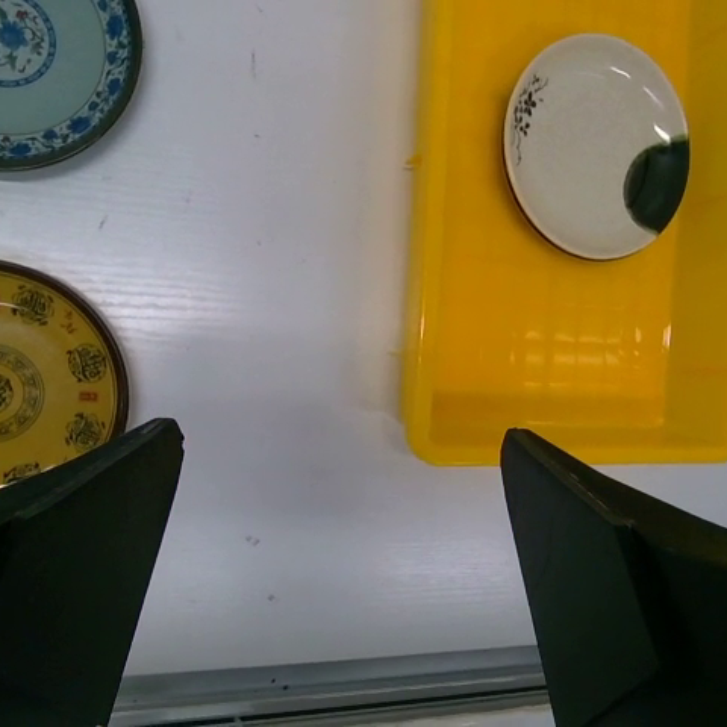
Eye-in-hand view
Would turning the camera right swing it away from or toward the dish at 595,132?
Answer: Toward.
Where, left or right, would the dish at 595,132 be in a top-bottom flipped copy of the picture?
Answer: Right.
